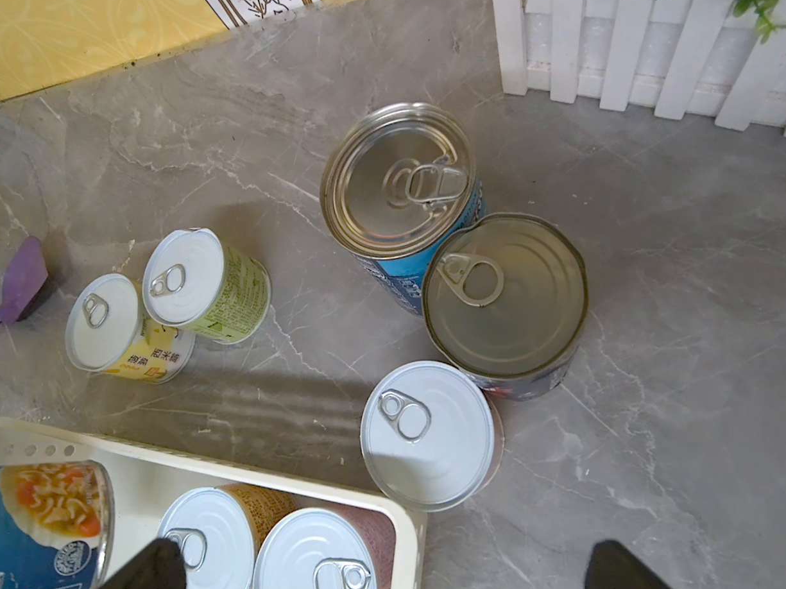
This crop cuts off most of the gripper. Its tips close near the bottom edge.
[request] How much should the hand move up or down, in its own frame, to line up with the white fence at (x=669, y=55)?
a. 0.103 metres up b. 0.103 metres down
[reply] a
[request] Is the white fence at (x=669, y=55) sitting left or right of the fingertips?
a. right b. left
[reply] a
[request] What's the remaining forward stroke to the white fence at (x=669, y=55)?
a. 0.373 metres b. 0.242 metres
[reply] b
